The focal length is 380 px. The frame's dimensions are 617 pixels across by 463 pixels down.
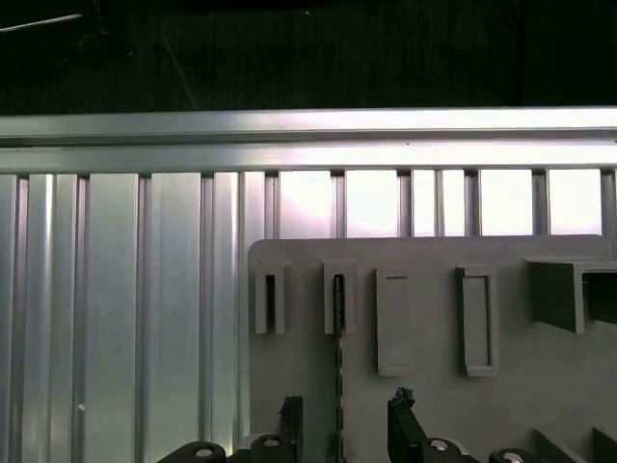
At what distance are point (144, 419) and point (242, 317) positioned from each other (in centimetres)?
8.6

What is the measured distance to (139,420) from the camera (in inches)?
9.00

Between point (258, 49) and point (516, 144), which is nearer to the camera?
point (516, 144)

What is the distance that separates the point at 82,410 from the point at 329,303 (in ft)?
0.546

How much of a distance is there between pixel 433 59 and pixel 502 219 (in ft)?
3.056

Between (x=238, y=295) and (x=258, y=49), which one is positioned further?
(x=258, y=49)

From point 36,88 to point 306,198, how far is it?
3.829ft

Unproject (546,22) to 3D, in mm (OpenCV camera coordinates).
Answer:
(636, -569, 1005)

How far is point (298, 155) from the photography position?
0.749 ft

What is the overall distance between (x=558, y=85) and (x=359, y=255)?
42.78 inches

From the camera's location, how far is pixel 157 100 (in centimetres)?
102.7

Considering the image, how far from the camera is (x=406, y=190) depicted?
0.751ft

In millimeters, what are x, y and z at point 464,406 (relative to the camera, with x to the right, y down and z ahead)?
(90, 97, 217)

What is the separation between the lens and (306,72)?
101.2cm

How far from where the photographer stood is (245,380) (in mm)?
226

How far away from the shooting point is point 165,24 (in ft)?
3.373

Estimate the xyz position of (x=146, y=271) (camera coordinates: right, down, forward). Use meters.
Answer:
(-0.097, 0.021, 0.230)

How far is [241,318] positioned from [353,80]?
0.921 m

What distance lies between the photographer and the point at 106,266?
0.755ft

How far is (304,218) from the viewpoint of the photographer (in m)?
0.227
